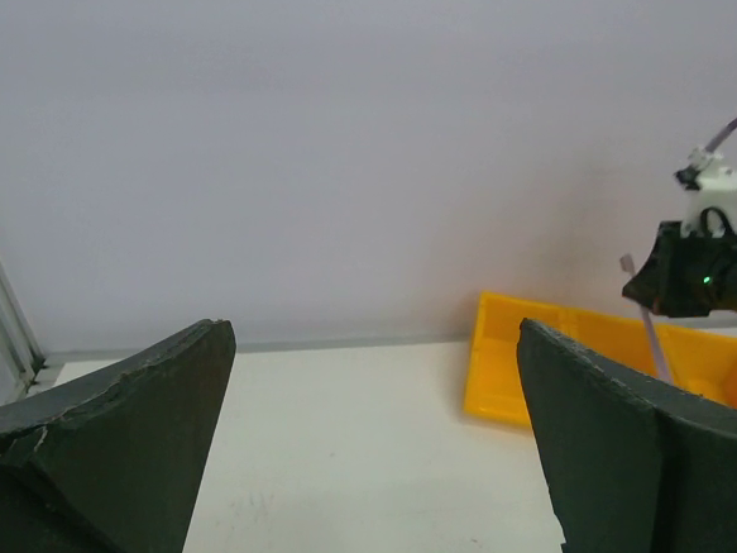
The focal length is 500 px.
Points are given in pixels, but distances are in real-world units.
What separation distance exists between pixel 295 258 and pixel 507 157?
30.1 centimetres

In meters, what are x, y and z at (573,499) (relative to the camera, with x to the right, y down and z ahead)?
(0.045, 0.048, 0.107)

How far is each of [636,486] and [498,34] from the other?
0.548 meters

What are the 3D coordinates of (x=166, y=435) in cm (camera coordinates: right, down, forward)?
(-4.3, 3.4, 10.6)

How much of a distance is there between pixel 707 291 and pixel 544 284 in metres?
0.279

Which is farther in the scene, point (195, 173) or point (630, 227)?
point (630, 227)

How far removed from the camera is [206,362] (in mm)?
131

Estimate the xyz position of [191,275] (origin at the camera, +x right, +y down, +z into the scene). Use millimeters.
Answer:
(-233, -2, 653)

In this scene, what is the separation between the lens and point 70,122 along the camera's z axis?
52.8 cm

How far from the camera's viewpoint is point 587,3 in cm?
52.5

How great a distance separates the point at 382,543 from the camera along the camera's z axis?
0.488 metres

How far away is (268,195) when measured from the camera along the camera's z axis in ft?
1.978

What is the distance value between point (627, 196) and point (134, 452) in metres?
0.713

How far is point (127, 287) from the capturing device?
65.1 cm

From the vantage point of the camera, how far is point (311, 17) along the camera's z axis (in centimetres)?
50.0

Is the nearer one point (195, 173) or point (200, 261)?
point (195, 173)

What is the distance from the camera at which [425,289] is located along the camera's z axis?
0.712 meters

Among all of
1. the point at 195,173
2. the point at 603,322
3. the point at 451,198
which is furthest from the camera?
the point at 603,322

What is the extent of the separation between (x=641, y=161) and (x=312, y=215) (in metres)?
0.434

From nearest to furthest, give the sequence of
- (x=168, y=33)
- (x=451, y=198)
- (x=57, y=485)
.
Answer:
1. (x=57, y=485)
2. (x=168, y=33)
3. (x=451, y=198)

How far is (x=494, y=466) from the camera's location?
1.857 ft

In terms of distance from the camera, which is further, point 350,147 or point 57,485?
point 350,147

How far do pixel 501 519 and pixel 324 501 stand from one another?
0.186 m
